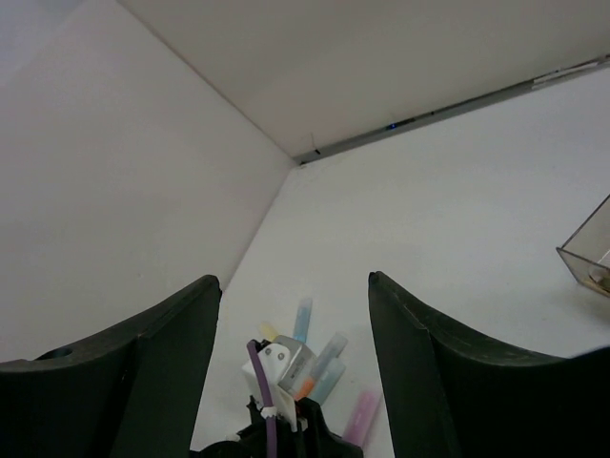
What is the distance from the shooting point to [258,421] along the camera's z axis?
33.3 cm

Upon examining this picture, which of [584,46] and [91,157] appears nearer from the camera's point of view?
[584,46]

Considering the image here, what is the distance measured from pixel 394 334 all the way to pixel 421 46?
63.7 centimetres

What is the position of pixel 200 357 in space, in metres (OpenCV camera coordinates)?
(-0.034, 0.040, 0.120)

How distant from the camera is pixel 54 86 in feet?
2.285

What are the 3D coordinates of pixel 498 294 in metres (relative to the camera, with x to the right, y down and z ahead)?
(0.211, 0.069, 0.413)

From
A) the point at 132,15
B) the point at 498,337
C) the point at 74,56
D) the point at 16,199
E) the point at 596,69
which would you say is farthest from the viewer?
the point at 132,15

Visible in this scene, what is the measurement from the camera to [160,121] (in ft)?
2.686

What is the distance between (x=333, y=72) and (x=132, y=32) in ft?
1.434

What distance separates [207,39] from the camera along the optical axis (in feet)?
2.587

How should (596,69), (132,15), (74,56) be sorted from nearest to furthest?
(596,69)
(74,56)
(132,15)

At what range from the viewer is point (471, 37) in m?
0.575

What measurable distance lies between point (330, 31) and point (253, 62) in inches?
8.02

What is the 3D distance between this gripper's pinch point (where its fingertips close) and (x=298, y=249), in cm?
60.8

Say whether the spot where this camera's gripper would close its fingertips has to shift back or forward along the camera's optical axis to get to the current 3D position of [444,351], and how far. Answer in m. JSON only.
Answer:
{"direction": "back", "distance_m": 0.077}

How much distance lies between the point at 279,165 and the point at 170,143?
29.4cm

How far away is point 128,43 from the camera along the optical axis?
782mm

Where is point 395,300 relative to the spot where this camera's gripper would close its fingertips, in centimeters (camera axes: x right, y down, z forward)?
(3.1, 0.0, -4.0)

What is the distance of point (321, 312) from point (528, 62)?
1.641 ft

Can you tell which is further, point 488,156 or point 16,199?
point 16,199

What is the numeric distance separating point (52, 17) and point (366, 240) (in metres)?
0.722

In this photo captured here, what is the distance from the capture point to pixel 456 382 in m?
0.062

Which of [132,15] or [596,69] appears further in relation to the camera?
[132,15]

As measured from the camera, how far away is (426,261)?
1.675 ft

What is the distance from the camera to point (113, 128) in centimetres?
75.8

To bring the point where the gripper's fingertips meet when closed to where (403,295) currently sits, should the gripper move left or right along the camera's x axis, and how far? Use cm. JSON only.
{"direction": "right", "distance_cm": 3.4}

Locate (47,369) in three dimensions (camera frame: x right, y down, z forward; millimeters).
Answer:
(-39, 21, 56)
